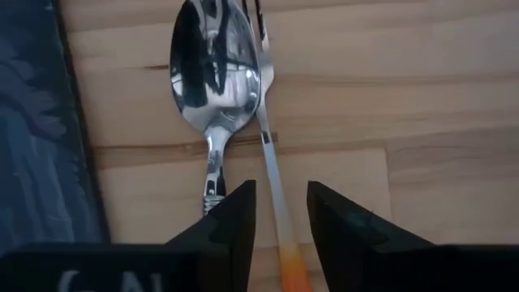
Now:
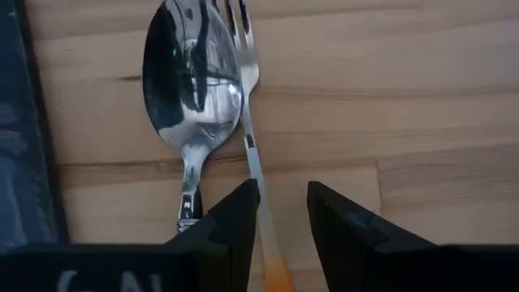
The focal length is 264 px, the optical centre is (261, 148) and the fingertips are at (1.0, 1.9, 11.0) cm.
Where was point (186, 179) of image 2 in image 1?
[211, 161]
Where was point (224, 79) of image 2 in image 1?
[242, 66]
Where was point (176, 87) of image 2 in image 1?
[200, 75]
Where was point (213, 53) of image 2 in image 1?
[233, 42]
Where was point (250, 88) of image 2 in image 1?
[267, 88]
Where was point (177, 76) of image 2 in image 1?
[201, 66]
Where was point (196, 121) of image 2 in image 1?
[218, 105]
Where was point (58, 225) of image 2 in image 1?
[96, 202]
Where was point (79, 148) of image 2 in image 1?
[111, 133]
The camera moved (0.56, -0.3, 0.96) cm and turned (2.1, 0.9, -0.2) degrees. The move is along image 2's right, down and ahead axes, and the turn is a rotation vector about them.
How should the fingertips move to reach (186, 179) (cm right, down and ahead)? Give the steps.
Same point in image 1: (211, 161)
Lens distortion: small
With the camera's turn undone = (211, 161) rotated by (-2.1, -0.9, 0.2) degrees = (206, 171)
Parallax in x = 206 - 186 = 20 px
Pixels from centre = 206 - 261 = -55 px
Depth = (focal length * move right - pixels from centre * move ahead) / parallax = (264 * 0.56 - (-55) * 0.96) / 20 = (147.84 - (-52.8)) / 20 = 200.64 / 20 = 10.0 cm
Right of the camera = (x - centre x) * depth / focal length = (186 - 261) * 10.0 / 264 = -2.8 cm
Down from the camera = (y - centre y) * depth / focal length = (179 - 148) * 10.0 / 264 = 1.2 cm
From the fingertips = (right, down, depth) - fingertips = (-2.8, 1.2, 10.0) - (1.0, 1.9, 11.0) = (-3.8, -0.7, -1.0) cm
Between the fingers? maybe
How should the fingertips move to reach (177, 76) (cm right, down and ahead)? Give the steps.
Same point in image 1: (201, 66)
Lens distortion: small
With the camera's turn undone = (201, 66) rotated by (-2.1, -0.9, 0.2) degrees = (198, 76)
Parallax in x = 198 - 177 = 21 px
Pixels from centre = 198 - 261 = -63 px
Depth = (focal length * move right - pixels from centre * move ahead) / parallax = (264 * 0.56 - (-63) * 0.96) / 21 = (147.84 - (-60.48)) / 21 = 208.32 / 21 = 9.9 cm
Right of the camera = (x - centre x) * depth / focal length = (177 - 261) * 9.9 / 264 = -3.1 cm
Down from the camera = (y - centre y) * depth / focal length = (76 - 148) * 9.9 / 264 = -2.7 cm
From the fingertips = (right, down, depth) - fingertips = (-3.1, -2.7, 9.9) - (1.0, 1.9, 11.0) = (-4.1, -4.6, -1.1) cm
Between the fingers? no
